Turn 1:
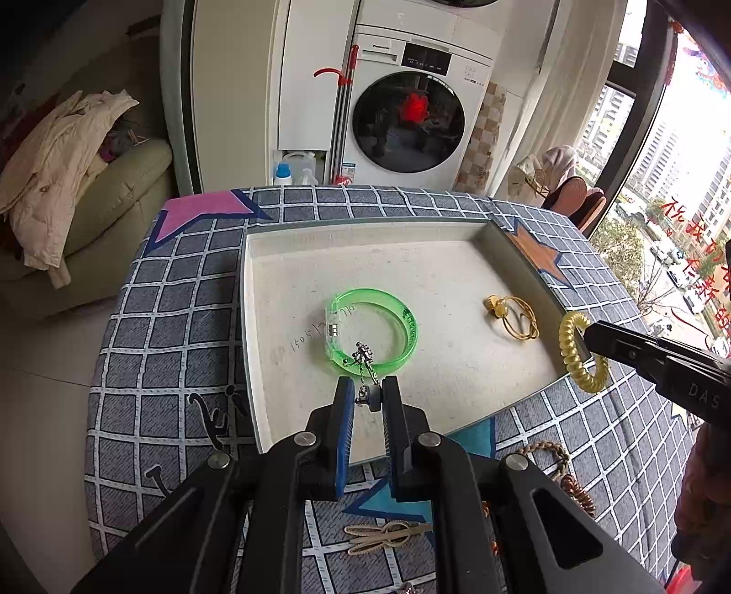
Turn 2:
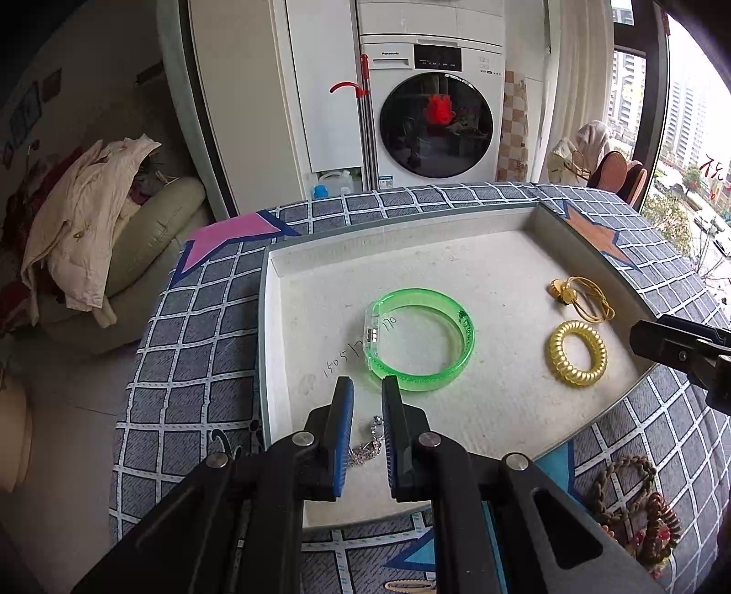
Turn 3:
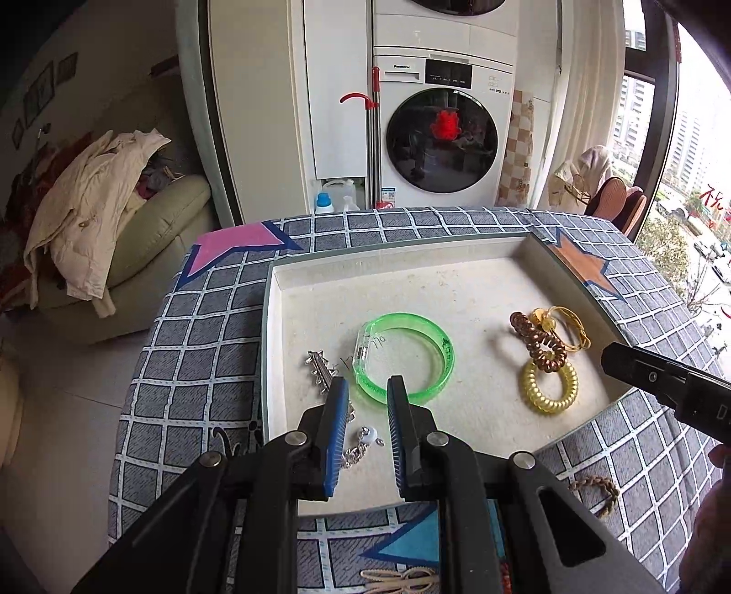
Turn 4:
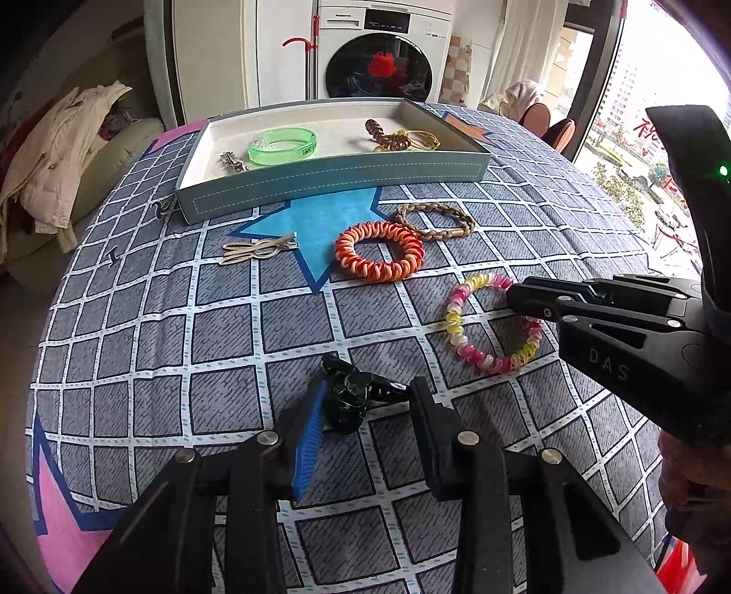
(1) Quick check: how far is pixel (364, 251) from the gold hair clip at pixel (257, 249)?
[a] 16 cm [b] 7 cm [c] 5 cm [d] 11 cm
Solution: b
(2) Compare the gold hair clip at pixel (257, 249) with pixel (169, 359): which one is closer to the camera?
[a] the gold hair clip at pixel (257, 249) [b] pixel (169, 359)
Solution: b
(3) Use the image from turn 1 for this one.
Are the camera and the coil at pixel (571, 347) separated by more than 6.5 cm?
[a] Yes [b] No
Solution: a
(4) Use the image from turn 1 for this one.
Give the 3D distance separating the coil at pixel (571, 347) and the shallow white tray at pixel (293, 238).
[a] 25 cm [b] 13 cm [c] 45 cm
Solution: a
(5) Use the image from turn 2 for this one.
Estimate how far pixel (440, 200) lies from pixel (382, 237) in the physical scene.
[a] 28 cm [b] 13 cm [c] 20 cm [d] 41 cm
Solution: b
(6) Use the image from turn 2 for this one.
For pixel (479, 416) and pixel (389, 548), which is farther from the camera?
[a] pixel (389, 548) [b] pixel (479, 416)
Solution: b
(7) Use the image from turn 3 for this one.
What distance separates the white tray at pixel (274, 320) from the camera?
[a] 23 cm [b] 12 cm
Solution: a
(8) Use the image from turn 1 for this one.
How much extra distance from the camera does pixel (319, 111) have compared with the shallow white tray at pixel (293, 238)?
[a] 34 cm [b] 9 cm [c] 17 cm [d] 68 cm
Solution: d
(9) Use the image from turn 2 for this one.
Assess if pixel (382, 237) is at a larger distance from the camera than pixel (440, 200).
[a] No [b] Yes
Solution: a
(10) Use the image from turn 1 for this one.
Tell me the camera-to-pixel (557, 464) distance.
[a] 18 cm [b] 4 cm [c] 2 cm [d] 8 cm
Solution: a
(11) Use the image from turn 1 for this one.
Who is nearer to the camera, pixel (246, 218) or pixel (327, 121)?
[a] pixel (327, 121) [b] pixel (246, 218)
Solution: b
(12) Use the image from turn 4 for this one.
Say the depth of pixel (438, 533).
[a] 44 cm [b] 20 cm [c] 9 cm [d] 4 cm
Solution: c
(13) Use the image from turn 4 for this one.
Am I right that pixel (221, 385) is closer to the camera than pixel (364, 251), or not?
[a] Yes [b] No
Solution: a
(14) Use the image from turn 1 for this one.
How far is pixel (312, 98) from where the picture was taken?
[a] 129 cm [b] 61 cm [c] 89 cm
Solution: c
